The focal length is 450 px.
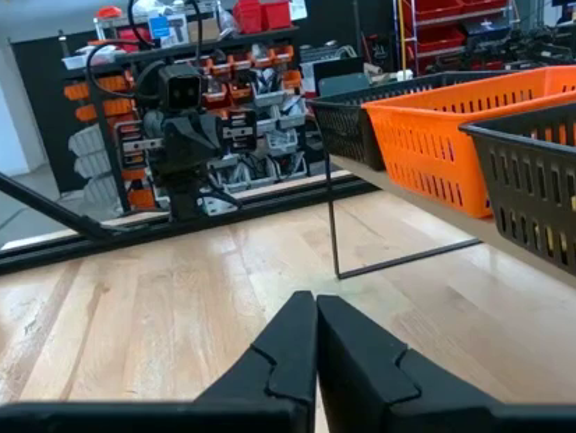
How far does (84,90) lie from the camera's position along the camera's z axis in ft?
8.015

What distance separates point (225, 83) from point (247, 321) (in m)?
1.925

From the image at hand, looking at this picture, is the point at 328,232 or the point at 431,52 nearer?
the point at 328,232

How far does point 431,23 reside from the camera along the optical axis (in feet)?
12.718

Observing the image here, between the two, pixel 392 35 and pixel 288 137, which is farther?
pixel 392 35

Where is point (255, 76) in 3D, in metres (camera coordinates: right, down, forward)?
(-0.158, -0.678, 2.214)

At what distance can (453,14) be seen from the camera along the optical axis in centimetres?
389.7

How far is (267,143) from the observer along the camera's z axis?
2.330 metres

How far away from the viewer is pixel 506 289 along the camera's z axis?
45.2 cm

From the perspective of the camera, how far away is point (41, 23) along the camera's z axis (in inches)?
139.04

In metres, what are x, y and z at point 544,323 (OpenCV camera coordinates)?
(0.221, 0.092, 0.395)

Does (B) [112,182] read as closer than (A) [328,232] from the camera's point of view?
No

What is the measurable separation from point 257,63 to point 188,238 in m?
1.634

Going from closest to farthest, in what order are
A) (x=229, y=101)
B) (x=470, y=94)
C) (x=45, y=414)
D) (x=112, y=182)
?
1. (x=45, y=414)
2. (x=470, y=94)
3. (x=229, y=101)
4. (x=112, y=182)

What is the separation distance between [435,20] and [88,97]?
2.895m

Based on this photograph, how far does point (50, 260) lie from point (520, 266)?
0.670 m

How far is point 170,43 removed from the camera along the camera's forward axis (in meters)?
2.196

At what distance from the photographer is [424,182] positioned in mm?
298

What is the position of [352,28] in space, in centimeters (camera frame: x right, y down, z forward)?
(52.7, -155.4, 382.7)

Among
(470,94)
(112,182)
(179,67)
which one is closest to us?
(470,94)

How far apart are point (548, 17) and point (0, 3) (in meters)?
4.438

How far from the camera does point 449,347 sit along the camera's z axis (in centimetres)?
38.5

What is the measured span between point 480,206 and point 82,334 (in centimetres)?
43.4
